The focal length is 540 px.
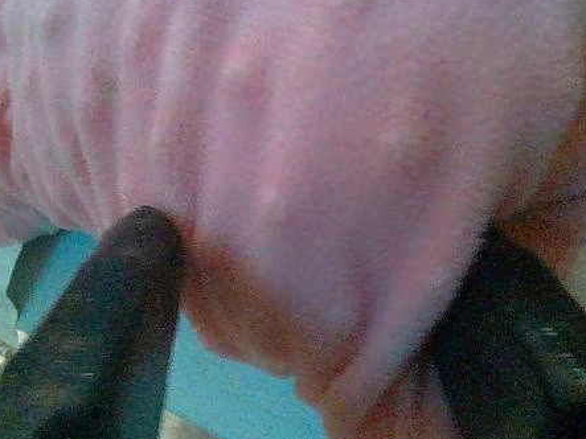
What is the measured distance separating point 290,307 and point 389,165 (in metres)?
0.029

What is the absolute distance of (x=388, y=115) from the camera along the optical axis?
0.215ft

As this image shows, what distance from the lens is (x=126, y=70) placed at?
8.7cm

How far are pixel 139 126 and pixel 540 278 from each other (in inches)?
2.60

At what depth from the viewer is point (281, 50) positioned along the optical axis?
0.235 ft

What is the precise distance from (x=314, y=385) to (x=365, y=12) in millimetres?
59

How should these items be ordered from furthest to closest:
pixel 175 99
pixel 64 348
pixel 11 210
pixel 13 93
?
pixel 11 210
pixel 13 93
pixel 175 99
pixel 64 348

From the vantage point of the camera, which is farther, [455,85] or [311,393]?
[311,393]

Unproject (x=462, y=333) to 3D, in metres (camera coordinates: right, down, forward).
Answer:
(0.024, 0.016, 0.080)

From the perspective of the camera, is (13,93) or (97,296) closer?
(97,296)

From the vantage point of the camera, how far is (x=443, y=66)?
0.205 feet

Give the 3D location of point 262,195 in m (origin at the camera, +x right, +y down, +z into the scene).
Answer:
(-0.004, -0.004, 0.077)

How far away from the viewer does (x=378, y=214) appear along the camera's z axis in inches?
2.78

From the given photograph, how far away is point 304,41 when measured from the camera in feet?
0.227

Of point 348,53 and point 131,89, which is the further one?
point 131,89

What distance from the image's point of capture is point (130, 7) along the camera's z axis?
0.275 feet

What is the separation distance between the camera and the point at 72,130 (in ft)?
0.337

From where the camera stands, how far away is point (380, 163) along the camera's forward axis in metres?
0.067

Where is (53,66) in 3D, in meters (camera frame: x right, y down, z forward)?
(-0.045, -0.029, 0.099)

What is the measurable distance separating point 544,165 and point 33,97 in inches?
3.85

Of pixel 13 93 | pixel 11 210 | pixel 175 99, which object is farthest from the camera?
pixel 11 210

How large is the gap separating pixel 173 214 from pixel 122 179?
0.015 m
